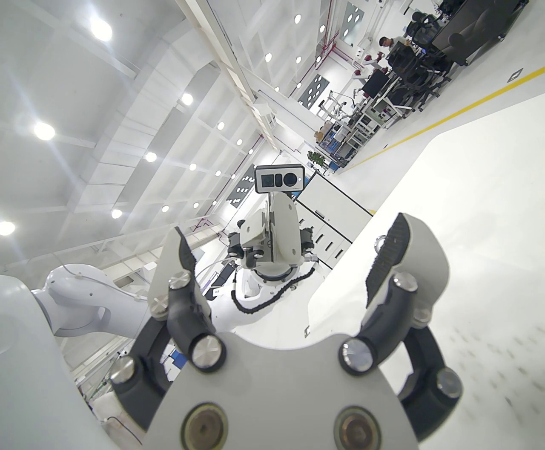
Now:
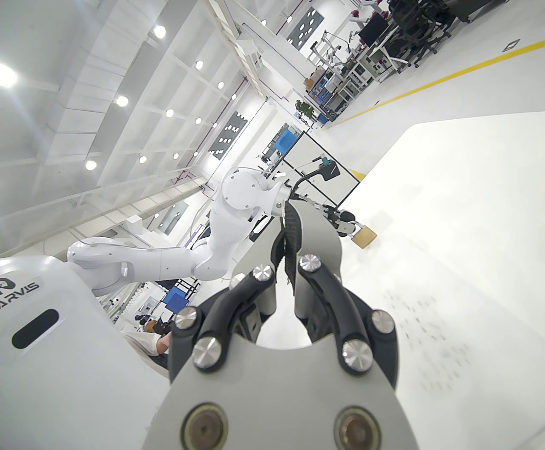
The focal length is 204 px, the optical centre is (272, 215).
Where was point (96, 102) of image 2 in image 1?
[127, 158]
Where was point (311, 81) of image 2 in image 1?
[321, 134]
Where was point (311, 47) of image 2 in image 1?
[319, 105]
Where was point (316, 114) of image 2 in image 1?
[327, 162]
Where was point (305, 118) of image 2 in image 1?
[317, 166]
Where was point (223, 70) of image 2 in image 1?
[241, 129]
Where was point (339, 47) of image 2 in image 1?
[344, 103]
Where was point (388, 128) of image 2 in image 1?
[402, 168]
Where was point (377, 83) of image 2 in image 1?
[384, 130]
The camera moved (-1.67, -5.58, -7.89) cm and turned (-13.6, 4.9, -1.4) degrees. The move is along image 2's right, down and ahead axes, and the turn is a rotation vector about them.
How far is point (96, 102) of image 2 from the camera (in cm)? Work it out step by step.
Same point in image 1: (127, 158)
Lens distortion: too large to triangulate
Estimated depth: about 289.4 cm
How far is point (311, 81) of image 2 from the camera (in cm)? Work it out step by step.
Same point in image 1: (321, 134)
Lens distortion: small
Without the rotation = (321, 134) rotated by (13.6, -4.9, 1.4) degrees = (311, 74)
Shift in y = 74 - 81 = -7 px, too small to triangulate
Estimated depth: about 504.0 cm
